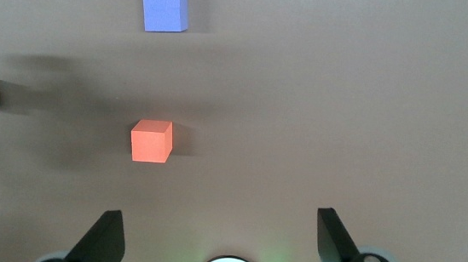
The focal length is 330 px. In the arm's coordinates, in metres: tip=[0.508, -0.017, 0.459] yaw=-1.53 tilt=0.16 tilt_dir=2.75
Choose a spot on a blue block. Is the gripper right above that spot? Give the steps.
Blue block: at (165, 10)
Where the gripper would land: (250, 62)
Error right in the image ≈ -0.134 m
Error up in the image ≈ 0.095 m
Image right, in the arm's axes = (cos(yaw), sin(yaw)) = (cos(-1.53), sin(-1.53)) = (0.041, -0.999)
Image up, in the arm's axes = (-sin(yaw), cos(yaw)) = (0.999, 0.041)
Move = error right · image right + error up · image up = -0.134 · (0.041, -0.999) + 0.095 · (0.999, 0.041) = (0.089, 0.138) m
Goal = tip + move = (0.508, -0.017) + (0.089, 0.138) = (0.597, 0.121) m
Distance to move = √(0.089² + 0.138²) = 0.164 m
Lined up (within 0.02 m)? 0.164 ≥ 0.02, so no
